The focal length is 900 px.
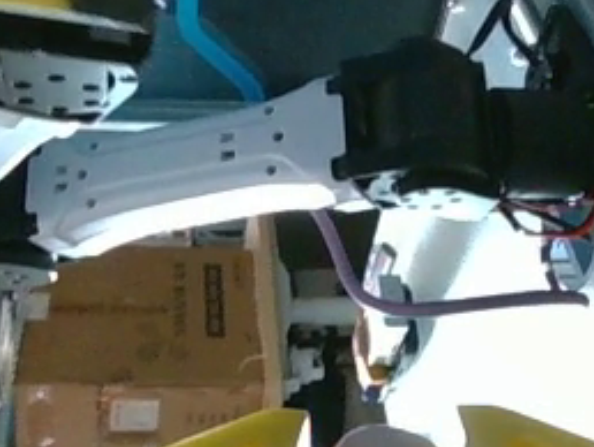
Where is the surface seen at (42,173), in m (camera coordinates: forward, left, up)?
(0.476, 0.131, 0.027)

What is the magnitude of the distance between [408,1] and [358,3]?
4.7 centimetres

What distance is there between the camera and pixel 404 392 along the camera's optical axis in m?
0.960

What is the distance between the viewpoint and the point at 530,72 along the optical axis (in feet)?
1.892

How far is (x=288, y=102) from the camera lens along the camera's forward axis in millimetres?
461

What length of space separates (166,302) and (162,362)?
165 millimetres

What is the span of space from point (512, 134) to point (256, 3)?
0.387 metres

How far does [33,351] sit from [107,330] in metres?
0.161

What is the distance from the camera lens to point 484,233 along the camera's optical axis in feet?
2.341

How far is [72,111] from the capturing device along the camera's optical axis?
343 millimetres

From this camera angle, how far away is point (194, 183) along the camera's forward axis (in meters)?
0.464

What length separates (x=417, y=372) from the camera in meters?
0.909

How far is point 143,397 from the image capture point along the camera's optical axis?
6.632 ft

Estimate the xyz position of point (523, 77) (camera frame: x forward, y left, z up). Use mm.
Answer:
(628, -162, 105)

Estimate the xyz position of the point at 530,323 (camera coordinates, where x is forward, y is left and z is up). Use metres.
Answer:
(0.623, -0.161, -0.068)

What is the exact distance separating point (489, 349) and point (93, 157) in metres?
0.368

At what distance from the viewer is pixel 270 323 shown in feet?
7.062

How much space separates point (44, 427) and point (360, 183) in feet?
5.720
